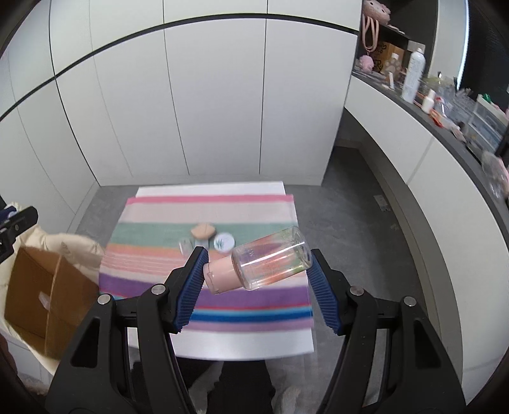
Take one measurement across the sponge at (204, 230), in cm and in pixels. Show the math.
Actual size ≈ 6.0 cm
Edges: (194, 238), (212, 225)
Size in the image = √((212 - 194)² + (238 - 225)²) = 22 px
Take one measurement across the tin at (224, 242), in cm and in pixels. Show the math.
Actual size ≈ 5.9 cm
Edges: (212, 242), (235, 242)
Size in the image = 235 - 212 = 23 px
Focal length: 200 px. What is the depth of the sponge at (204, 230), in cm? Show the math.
Depth = focal length · actual size / size in the image = 200 · 6.0 / 22 = 54.5 cm
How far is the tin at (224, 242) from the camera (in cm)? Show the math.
Depth = focal length · actual size / size in the image = 200 · 5.9 / 23 = 51.3 cm
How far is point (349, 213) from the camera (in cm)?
115.9
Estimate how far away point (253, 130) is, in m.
1.01
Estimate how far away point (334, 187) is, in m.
1.31
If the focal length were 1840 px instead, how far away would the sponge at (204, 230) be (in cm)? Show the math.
Depth = focal length · actual size / size in the image = 1840 · 6.0 / 22 = 501.8 cm
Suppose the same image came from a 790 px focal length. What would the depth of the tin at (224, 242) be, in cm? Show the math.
Depth = focal length · actual size / size in the image = 790 · 5.9 / 23 = 202.7 cm
